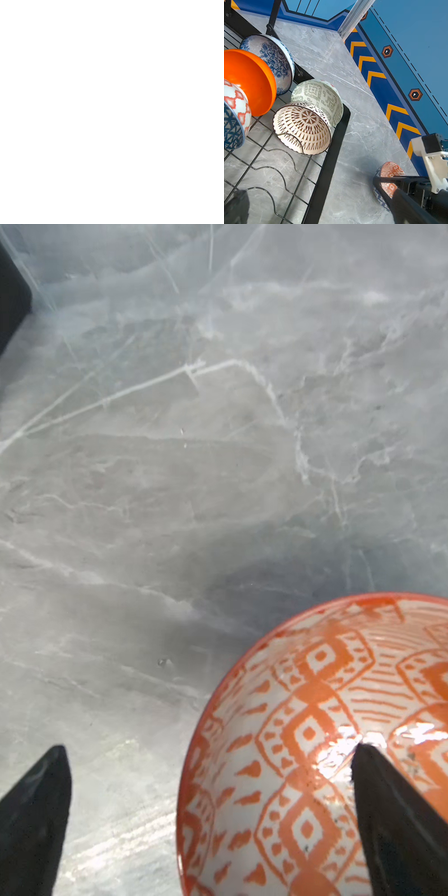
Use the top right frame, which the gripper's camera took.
[request] Quick check: fingertips to the dish rack @ (326,172), along the approach axis, how far, in inches? Return JSON.
[reply] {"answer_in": 5.7}
[request] How far left/right must the TCP travel to sit in line with the dish rack @ (326,172), in inches? Return JSON. Use signs: + is right.
[reply] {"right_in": 0.5}
